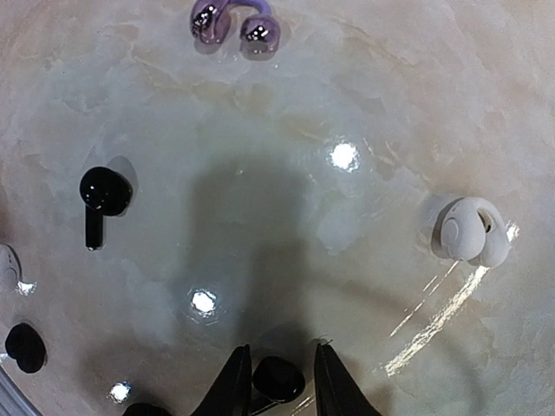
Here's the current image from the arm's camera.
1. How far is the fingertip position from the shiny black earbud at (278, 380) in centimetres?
0.8 cm
